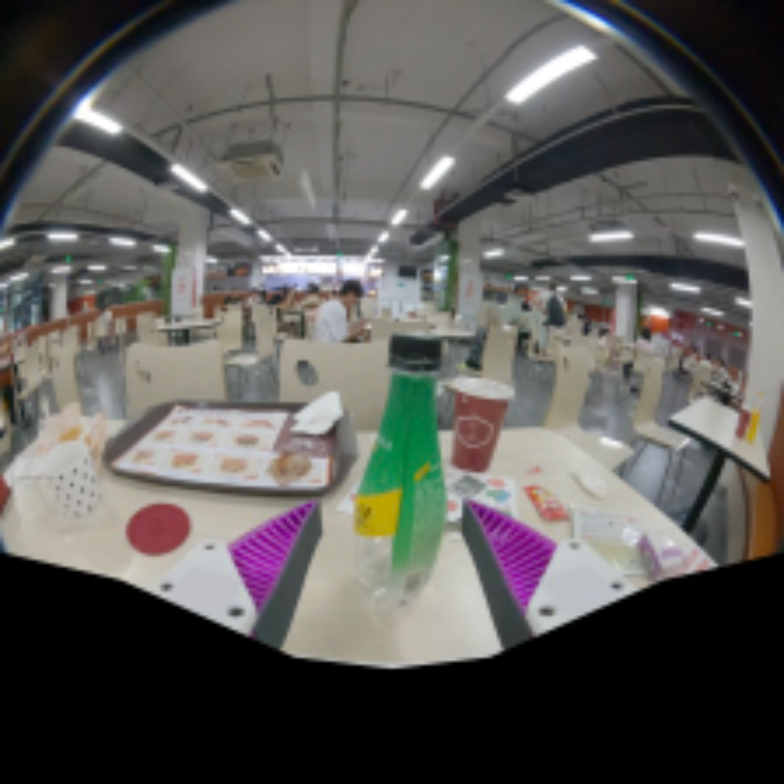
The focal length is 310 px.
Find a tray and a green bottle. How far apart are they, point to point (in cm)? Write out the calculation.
Tray: at (218, 446), depth ≈ 41.4 cm
Green bottle: at (407, 484), depth ≈ 16.5 cm
Offset across the image ≈ 28.2 cm
Depth offset = 41.4 - 16.5 = 24.9 cm
Straight-line distance = √(offset across the image² + depth offset²) = √(28.2² + 24.9²) = 37.6 cm
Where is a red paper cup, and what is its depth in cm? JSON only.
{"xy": [477, 421], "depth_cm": 40.2}
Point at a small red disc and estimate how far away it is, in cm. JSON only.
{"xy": [159, 530], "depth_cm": 22.7}
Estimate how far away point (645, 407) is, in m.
1.56
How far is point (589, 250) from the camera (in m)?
5.85
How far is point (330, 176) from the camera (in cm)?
436.2
